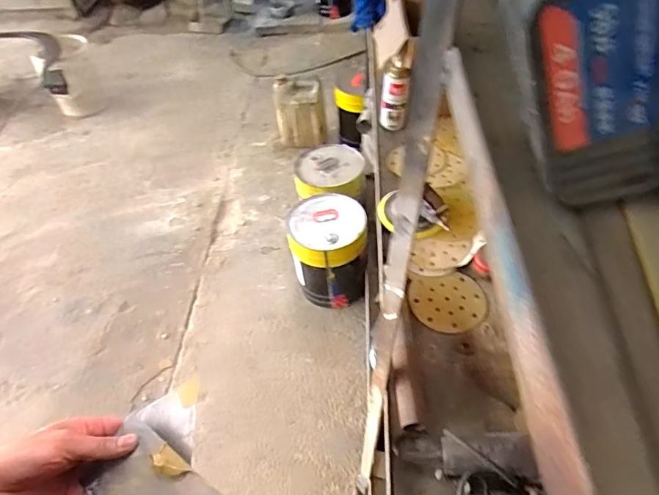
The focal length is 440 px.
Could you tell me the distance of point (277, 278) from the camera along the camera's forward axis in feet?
5.830

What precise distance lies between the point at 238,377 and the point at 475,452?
1086 millimetres

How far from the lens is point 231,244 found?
197.0 centimetres

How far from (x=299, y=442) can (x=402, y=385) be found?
798 mm

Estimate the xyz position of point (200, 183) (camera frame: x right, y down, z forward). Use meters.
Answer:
(-0.684, -0.341, 2.360)

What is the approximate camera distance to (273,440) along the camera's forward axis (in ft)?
4.554

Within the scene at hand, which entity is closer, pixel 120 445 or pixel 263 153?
pixel 120 445

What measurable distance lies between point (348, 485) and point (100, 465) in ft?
3.319

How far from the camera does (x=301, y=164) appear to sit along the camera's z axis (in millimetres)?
1748

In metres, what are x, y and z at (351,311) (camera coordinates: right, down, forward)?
(0.081, 0.240, 1.663)

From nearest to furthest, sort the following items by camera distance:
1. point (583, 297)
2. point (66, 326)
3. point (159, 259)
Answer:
point (583, 297) < point (66, 326) < point (159, 259)

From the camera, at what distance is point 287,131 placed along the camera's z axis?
241.5 cm

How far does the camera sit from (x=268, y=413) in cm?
145.2

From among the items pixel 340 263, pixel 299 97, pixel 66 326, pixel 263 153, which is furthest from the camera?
pixel 263 153

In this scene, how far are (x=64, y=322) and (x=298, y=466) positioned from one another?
1026 millimetres

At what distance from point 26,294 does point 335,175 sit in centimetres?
129.6

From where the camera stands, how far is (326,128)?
92.11 inches

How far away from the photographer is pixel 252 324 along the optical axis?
1669mm

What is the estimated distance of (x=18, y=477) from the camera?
37.3cm

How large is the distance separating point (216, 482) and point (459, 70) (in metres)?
1.367

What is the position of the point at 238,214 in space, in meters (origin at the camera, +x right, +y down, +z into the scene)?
(-0.424, -0.153, 2.080)

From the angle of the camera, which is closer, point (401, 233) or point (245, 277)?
point (401, 233)

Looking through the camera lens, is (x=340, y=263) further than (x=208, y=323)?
No
